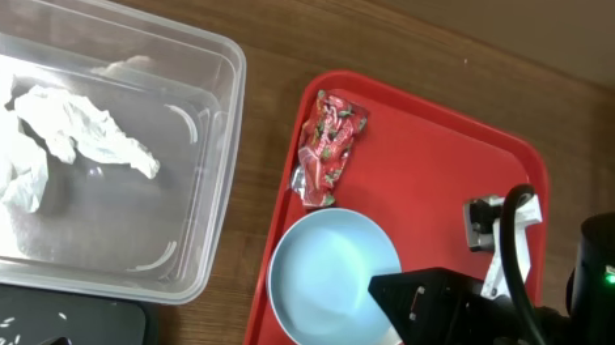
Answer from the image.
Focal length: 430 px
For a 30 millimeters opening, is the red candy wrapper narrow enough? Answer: no
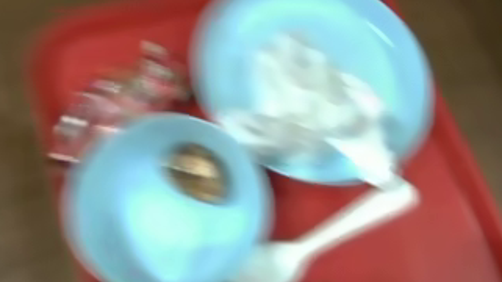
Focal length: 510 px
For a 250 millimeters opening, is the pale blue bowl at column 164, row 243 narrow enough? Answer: yes
